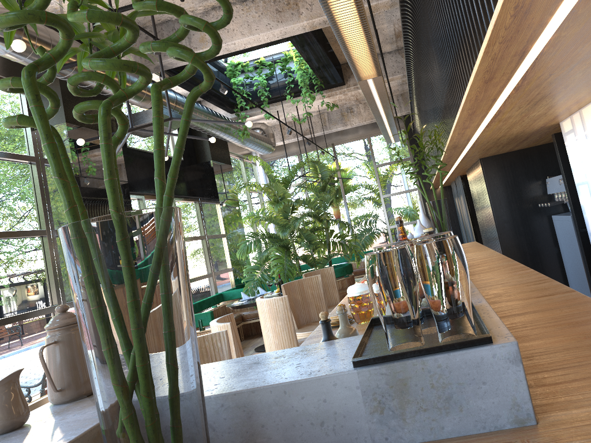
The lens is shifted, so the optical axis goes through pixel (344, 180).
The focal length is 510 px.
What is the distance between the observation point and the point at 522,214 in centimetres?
669

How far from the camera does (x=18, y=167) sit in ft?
17.7

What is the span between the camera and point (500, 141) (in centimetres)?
523

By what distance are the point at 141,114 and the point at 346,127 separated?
6.81m

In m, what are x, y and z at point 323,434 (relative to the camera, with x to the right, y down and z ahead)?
(-0.04, 0.49, 0.99)

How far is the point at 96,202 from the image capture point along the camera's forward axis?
19.2 feet

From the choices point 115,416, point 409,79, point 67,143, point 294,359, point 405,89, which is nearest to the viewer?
point 115,416

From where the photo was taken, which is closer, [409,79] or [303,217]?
[409,79]

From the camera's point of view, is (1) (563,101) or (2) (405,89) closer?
(1) (563,101)

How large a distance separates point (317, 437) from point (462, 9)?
211cm

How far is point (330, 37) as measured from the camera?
314 inches

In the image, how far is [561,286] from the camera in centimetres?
214

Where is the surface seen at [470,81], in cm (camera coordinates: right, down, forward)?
(61, -48, 248)

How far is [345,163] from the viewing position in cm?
1353

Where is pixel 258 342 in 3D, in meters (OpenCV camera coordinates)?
(-1.39, 2.62, 8.30)

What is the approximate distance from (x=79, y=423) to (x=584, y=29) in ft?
6.67

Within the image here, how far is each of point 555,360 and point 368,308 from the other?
108 centimetres

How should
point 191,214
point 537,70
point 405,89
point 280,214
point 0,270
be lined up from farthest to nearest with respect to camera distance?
1. point 405,89
2. point 280,214
3. point 191,214
4. point 0,270
5. point 537,70

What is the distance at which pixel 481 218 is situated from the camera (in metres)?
8.17

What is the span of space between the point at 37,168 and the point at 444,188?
9.36 m

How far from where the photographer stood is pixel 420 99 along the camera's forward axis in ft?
26.8

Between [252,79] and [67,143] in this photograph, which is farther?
[252,79]

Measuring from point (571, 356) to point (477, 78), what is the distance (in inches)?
57.0
